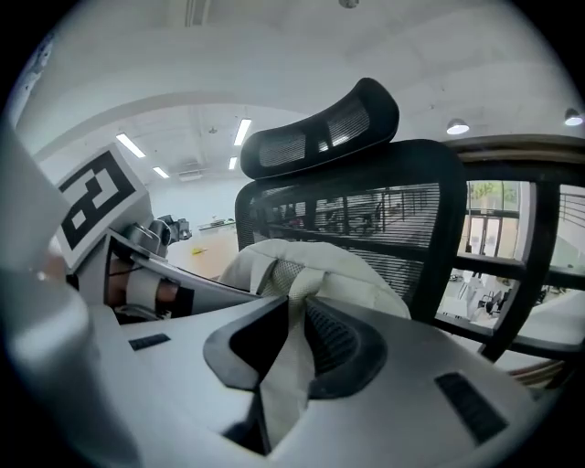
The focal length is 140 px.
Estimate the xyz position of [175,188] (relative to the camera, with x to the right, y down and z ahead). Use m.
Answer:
(-4.814, -1.696, 4.436)

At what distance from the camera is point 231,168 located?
16.341ft

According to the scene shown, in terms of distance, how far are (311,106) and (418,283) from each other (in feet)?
6.961

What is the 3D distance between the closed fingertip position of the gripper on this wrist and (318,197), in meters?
0.208

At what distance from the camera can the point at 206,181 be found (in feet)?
16.347

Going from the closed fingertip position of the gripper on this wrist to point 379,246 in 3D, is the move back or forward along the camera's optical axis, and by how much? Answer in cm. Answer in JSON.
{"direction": "forward", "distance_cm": 10.6}

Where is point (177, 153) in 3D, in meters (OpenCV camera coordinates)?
(-3.868, -2.566, 3.376)

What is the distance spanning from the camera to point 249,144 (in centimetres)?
32.1

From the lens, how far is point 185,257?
25.07 inches

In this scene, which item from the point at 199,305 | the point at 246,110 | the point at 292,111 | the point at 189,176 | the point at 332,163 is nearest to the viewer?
the point at 199,305

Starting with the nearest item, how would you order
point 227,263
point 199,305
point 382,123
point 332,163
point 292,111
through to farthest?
1. point 199,305
2. point 382,123
3. point 332,163
4. point 227,263
5. point 292,111

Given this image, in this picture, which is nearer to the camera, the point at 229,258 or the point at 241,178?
the point at 229,258

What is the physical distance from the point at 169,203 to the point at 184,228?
1561 mm

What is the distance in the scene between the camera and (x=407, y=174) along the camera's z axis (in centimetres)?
16.5

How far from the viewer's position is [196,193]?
4821mm

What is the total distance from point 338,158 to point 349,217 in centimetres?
10.8

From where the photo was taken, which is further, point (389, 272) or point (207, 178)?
point (207, 178)

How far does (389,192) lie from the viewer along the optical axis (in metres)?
0.188

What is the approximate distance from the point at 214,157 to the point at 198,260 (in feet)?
17.719

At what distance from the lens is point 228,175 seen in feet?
17.523

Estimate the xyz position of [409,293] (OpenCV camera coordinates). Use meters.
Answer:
(0.197, 0.109, 0.184)

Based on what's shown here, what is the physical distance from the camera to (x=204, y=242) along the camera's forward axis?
0.935m

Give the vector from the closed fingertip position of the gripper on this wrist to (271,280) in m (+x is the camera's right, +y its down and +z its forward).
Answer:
(-0.014, -0.007, 0.016)

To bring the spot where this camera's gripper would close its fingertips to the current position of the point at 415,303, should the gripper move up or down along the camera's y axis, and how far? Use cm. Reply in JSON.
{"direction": "down", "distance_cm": 7.4}

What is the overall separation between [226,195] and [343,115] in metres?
6.057

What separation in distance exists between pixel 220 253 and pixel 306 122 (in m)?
0.651
